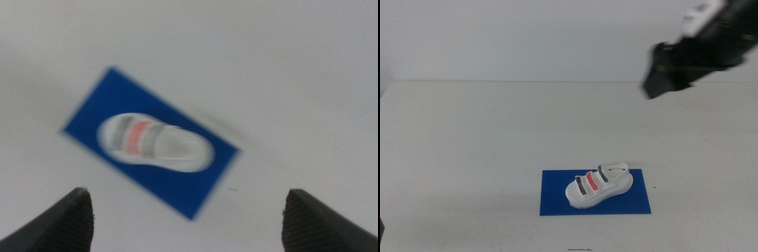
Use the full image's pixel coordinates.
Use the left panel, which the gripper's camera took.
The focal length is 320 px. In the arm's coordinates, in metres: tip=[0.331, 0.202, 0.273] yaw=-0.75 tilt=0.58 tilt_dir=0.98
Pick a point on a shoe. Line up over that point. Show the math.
Shoe: at (155, 143)
Going straight down, the gripper lands at: (200, 200)
Error right in the picture: about -0.050 m
Error up in the picture: about 0.063 m
Picture right, in the arm's axes = (cos(yaw), sin(yaw)) = (cos(-0.75), sin(-0.75)) = (0.732, -0.682)
Picture up, in the arm's axes = (-sin(yaw), cos(yaw)) = (0.682, 0.732)
Move = error right * picture right + error up * picture up = -0.050 * (0.732, -0.682) + 0.063 * (0.682, 0.732) = (0.006, 0.080) m
Target = tip + move = (0.331, 0.202) + (0.006, 0.080) = (0.337, 0.282) m
Length of the move = sqrt(0.006^2 + 0.080^2) = 0.080 m
Lined up before moving (within 0.02 m)? 0.080 >= 0.02, so no
